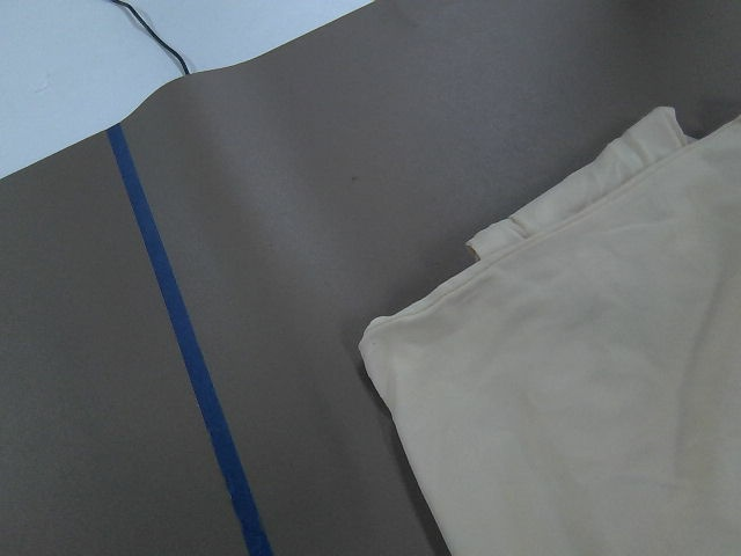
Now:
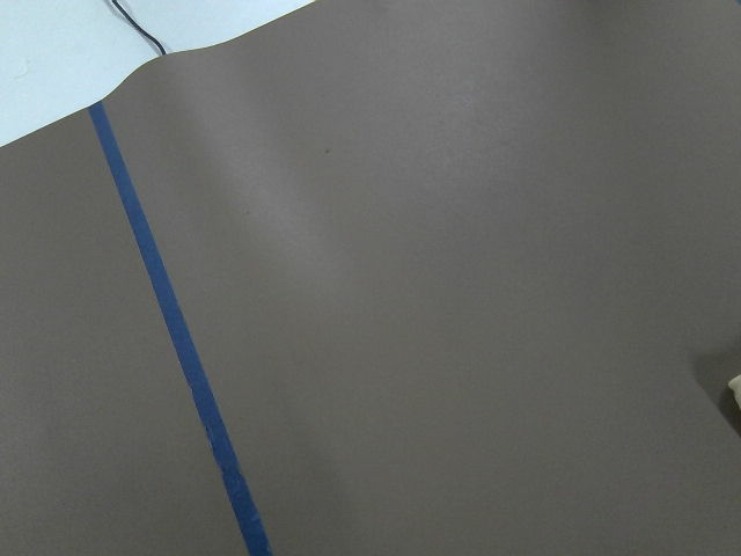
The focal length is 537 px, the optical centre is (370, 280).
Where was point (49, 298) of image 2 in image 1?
[66, 333]
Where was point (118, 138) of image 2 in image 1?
[137, 163]
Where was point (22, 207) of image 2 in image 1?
[39, 236]
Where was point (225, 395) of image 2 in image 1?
[246, 442]
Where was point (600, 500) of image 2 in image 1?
out of view
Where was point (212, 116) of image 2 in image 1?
[234, 140]
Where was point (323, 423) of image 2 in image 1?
[349, 476]
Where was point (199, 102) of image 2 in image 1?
[221, 125]
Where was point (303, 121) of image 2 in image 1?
[329, 146]
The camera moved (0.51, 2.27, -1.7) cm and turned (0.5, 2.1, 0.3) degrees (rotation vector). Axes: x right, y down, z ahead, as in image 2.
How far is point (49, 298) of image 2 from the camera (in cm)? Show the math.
In image 1: (66, 333)
Lens distortion: small
Without the rotation = (66, 333) rotated by (-0.5, -2.1, -0.3) degrees = (39, 341)
Shift in y = 341 − 298 = 43 px
Pixels from centre = 341 − 280 = 61 px
Depth = (focal length × move down − pixels from centre × move ahead) / shift = (537 × 2.27 − 61 × (-1.7)) / 43 = (1218.99 − (-103.7)) / 43 = 1322.69 / 43 = 30.8 cm
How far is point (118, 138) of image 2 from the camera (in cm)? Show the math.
In image 1: (137, 163)
Lens distortion: small
Without the rotation = (137, 163) rotated by (-0.5, -2.1, -0.3) degrees = (113, 167)
Shift in y = 167 − 138 = 29 px
Pixels from centre = 167 − 280 = -113 px
Depth = (focal length × move down − pixels from centre × move ahead) / shift = (537 × 2.27 − (-113) × (-1.7)) / 29 = (1218.99 − 192.1) / 29 = 1026.89 / 29 = 35.4 cm
